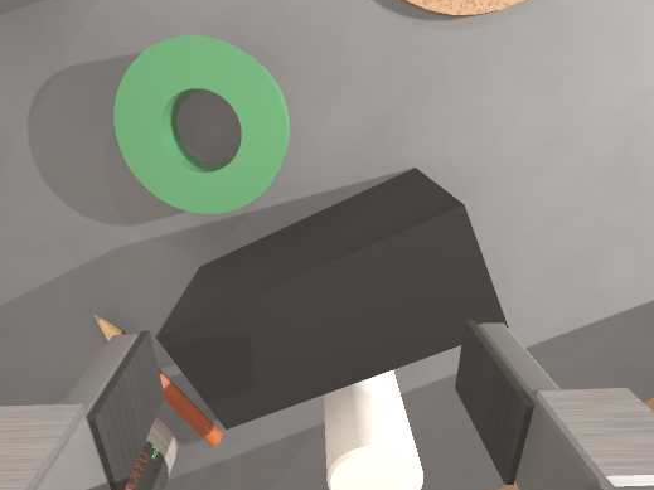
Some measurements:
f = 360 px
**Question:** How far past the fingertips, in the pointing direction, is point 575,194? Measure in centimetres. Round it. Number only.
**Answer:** 8

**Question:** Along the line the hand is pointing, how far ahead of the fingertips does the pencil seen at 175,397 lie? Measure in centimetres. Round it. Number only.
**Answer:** 8

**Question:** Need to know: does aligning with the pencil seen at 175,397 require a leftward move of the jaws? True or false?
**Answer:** true

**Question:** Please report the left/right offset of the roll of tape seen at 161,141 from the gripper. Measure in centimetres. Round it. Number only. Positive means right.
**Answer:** -6

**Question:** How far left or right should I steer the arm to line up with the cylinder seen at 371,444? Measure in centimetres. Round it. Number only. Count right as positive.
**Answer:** 2

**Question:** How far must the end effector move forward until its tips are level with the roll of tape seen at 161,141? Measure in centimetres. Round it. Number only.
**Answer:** 7

